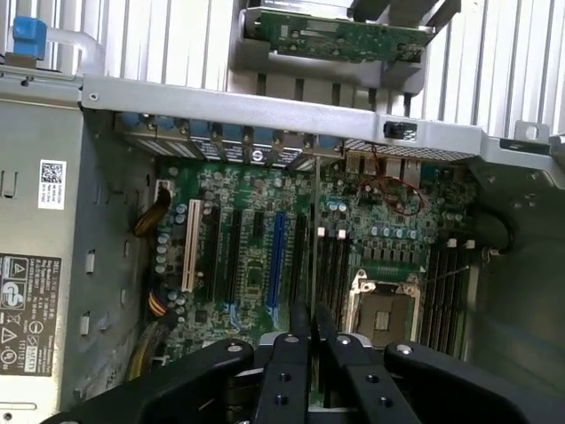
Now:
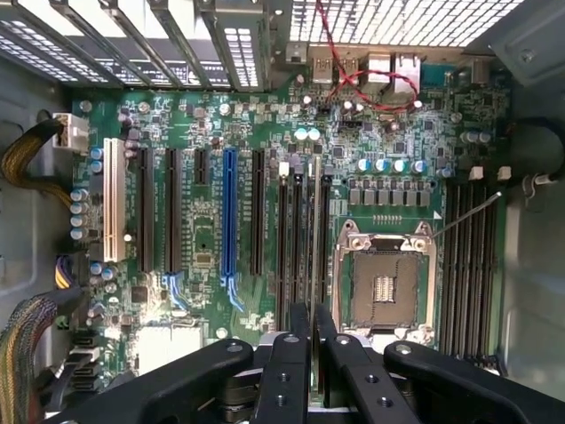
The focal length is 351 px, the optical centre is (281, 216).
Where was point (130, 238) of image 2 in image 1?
[202, 274]
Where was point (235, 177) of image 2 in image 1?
[283, 233]
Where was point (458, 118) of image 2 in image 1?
[442, 201]
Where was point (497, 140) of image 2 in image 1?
[467, 218]
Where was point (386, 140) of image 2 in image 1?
[391, 213]
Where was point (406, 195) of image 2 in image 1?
[402, 253]
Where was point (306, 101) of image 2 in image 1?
[339, 183]
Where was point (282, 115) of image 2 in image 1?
[319, 189]
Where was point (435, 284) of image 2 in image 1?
[418, 319]
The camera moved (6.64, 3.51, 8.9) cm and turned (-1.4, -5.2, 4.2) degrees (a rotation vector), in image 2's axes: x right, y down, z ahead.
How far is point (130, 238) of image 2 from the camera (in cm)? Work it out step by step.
Match in image 1: (202, 274)
Lens distortion: small
With the camera's turn undone = (202, 274) rotated by (1.4, 5.2, -4.2) degrees = (239, 269)
Disparity in x = 239 - 130 = 109 px
Pixels from centre = 239 - 281 = -42 px
Depth = (focal length * move right - pixels from centre * move ahead) / disparity = (351 * 6.64 - (-42) * 8.9) / 109 = (2330.64 - (-373.8)) / 109 = 2704.44 / 109 = 24.8 cm
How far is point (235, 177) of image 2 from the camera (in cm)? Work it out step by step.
Match in image 1: (283, 233)
Lens distortion: small
With the camera's turn undone = (283, 233) rotated by (1.4, 5.2, -4.2) degrees = (316, 223)
Disparity in x = 316 - 235 = 81 px
Pixels from centre = 316 - 281 = 35 px
Depth = (focal length * move right - pixels from centre * move ahead) / disparity = (351 * 6.64 - 35 * 8.9) / 81 = (2330.64 - 311.5) / 81 = 2019.14 / 81 = 24.9 cm
